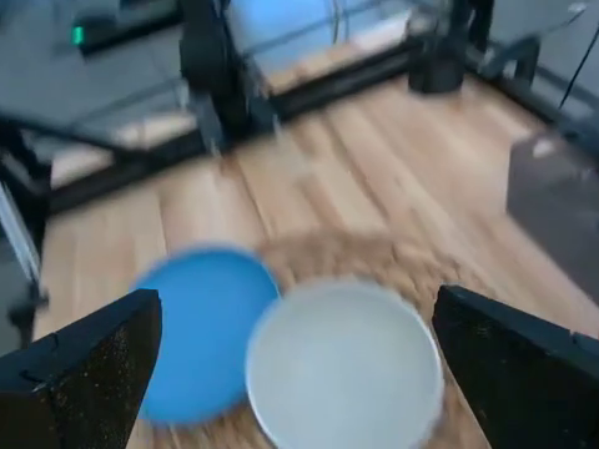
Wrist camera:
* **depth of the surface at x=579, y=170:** 49.6 centimetres
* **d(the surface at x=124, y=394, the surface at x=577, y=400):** 8.1 centimetres
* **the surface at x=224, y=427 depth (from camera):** 37.7 centimetres
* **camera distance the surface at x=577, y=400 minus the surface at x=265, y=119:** -58.7 centimetres
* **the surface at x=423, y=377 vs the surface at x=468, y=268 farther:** The surface at x=468, y=268
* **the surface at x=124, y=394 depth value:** 7.9 centimetres
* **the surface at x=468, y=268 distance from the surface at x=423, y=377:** 16.5 centimetres
